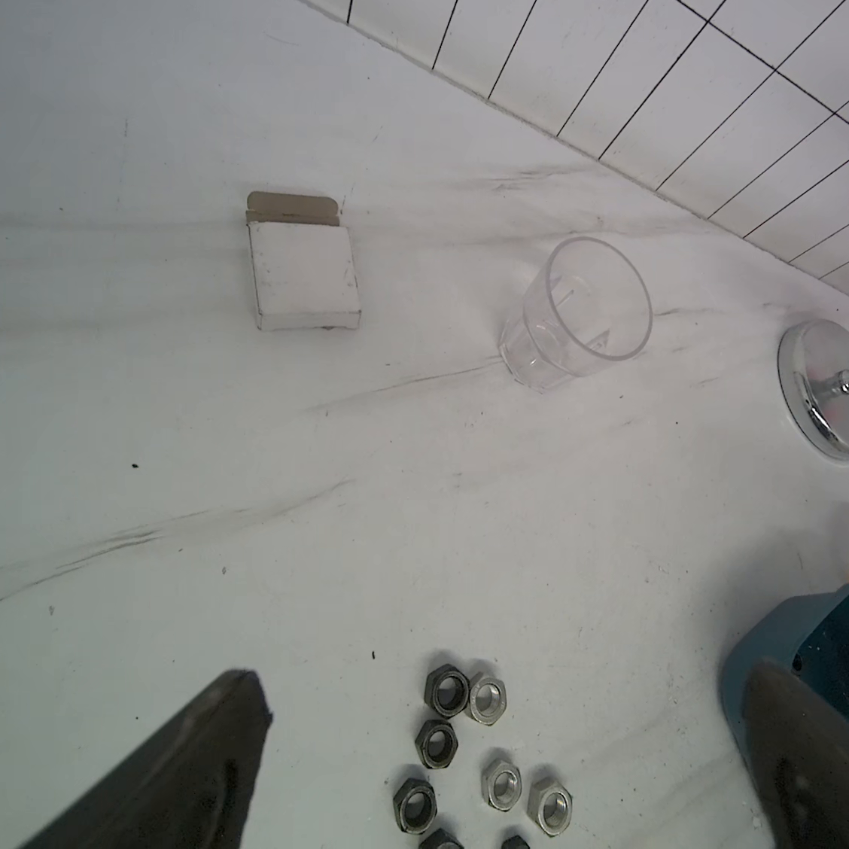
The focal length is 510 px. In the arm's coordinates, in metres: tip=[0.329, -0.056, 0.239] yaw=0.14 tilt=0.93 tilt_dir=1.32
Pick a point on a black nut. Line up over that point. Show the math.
Black nut: pixel (436, 744)
Spot straight below the gripper: (302, 632)
Error right in the picture ≈ 0.081 m
Error up in the picture ≈ -0.057 m
Picture right, in the arm's axes = (cos(yaw), sin(yaw)) = (cos(0.14), sin(0.14)) = (0.990, 0.140)
Picture up, in the arm's axes = (-sin(yaw), cos(yaw)) = (-0.140, 0.990)
Move = error right × picture right + error up × picture up = 0.081 × (0.990, 0.140) + (-0.057) × (-0.140, 0.990) = (0.088, -0.045) m
New position = tip + move = (0.329, -0.056) + (0.088, -0.045) = (0.417, -0.101) m
Length of the move = √(0.088² + (-0.045)²) = 0.099 m
Lined up before the move (within 0.02 m)? 0.099 ≥ 0.02, so no
